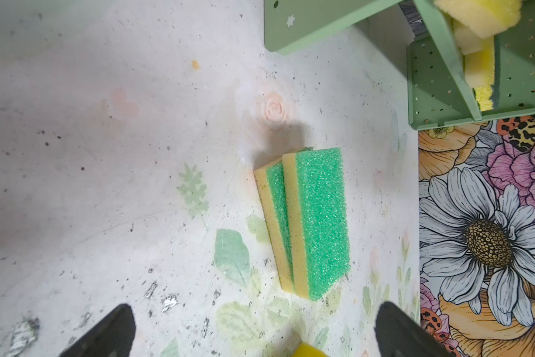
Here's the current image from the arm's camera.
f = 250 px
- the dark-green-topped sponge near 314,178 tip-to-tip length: 11.6 centimetres.
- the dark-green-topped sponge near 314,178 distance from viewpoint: 20.9 centimetres.
